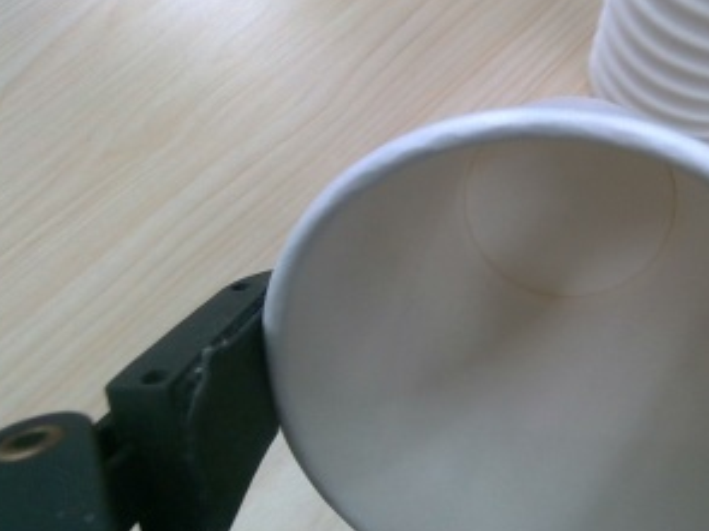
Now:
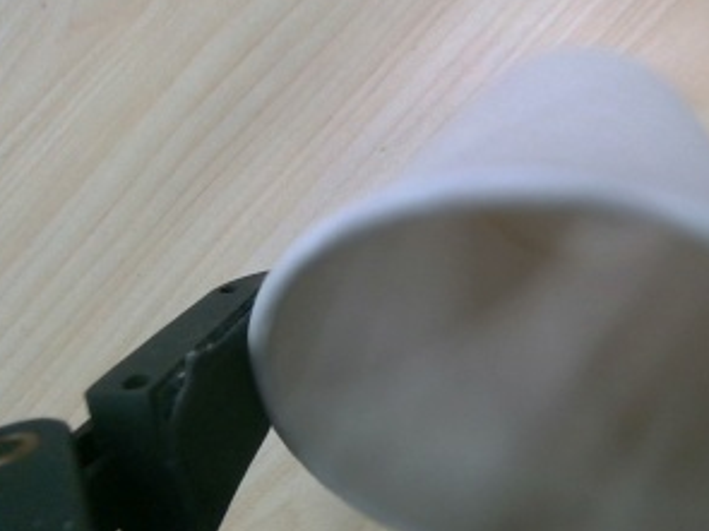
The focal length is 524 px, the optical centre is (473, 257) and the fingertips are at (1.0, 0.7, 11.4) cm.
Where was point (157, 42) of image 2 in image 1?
[171, 164]
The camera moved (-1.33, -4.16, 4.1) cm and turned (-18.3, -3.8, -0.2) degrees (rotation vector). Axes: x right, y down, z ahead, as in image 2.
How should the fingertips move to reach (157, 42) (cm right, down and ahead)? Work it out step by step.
In image 1: (171, 164)
Lens distortion: small
Corrected for the turn = (171, 164) rotated by (18.3, 3.8, 0.2) degrees = (185, -20)
Disparity in y = -20 − 42 = -62 px
Pixels from centre = -20 − 257 = -277 px
Depth = (focal length × move down − pixels from centre × move ahead) / disparity = (524 × (-4.16) − (-277) × 4.1) / (-62) = (-2179.84 − (-1135.7)) / (-62) = -1044.14 / (-62) = 16.8 cm
Right of the camera ≈ -10.3 cm
Down from the camera ≈ -7.0 cm
Offset = (right, down, depth) − fingertips = (-10.3, -7.0, 16.8) − (1.0, 0.7, 11.4) = (-11.3, -7.7, 5.4) cm
If I closed now, would that point be between the fingertips? no
